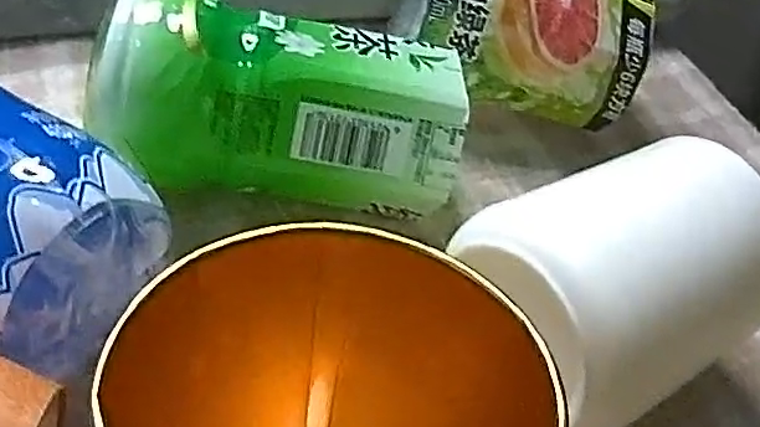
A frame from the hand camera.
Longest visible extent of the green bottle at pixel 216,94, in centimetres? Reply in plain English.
Along its longest axis, the green bottle at pixel 216,94 measures 11 cm.
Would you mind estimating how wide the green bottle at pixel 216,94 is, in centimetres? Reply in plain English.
The green bottle at pixel 216,94 is roughly 6 cm across.
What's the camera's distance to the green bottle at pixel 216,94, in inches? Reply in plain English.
The green bottle at pixel 216,94 appears at a camera distance of 9 in.
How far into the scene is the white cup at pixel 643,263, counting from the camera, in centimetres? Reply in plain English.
The range from the camera to the white cup at pixel 643,263 is 18 cm.
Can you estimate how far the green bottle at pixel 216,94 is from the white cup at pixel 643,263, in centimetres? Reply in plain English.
The distance from the white cup at pixel 643,263 to the green bottle at pixel 216,94 is 13 cm.
